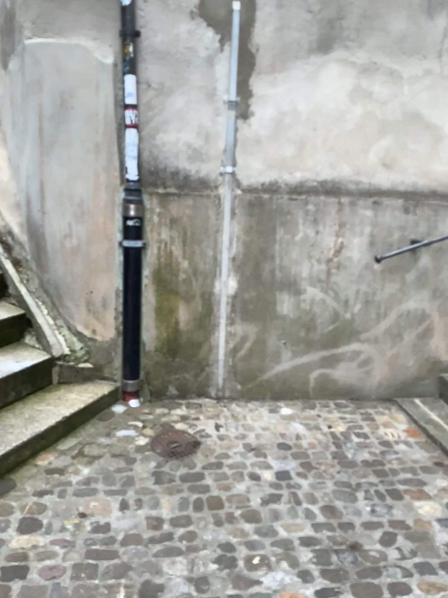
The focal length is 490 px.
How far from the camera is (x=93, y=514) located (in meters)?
2.05

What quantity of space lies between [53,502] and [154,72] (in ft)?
7.50

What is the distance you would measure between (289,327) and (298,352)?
7.1 inches

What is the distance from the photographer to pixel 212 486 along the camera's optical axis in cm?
229

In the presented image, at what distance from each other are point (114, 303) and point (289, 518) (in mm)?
1514

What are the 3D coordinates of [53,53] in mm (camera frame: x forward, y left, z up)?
(2732, 944, 1328)

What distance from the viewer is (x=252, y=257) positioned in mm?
2984

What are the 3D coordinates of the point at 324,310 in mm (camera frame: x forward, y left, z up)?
(3100, -639, -115)

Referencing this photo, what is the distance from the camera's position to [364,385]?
320cm

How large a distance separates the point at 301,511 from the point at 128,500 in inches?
30.0

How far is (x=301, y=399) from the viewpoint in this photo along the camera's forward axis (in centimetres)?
316

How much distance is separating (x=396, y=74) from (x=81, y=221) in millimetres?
2083

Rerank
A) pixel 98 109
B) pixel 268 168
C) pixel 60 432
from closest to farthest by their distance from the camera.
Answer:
pixel 60 432 → pixel 98 109 → pixel 268 168

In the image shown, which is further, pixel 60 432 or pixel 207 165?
pixel 207 165

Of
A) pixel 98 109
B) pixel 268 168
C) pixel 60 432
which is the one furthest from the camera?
pixel 268 168

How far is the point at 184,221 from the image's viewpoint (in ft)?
9.56

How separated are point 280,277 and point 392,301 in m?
0.75

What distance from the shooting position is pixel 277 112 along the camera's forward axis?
9.53ft

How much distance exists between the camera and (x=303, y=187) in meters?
2.97

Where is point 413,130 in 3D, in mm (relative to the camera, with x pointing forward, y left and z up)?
(3031, -1173, 997)

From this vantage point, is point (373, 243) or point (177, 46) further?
point (373, 243)

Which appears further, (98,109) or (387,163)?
(387,163)

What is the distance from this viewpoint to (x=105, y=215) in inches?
112
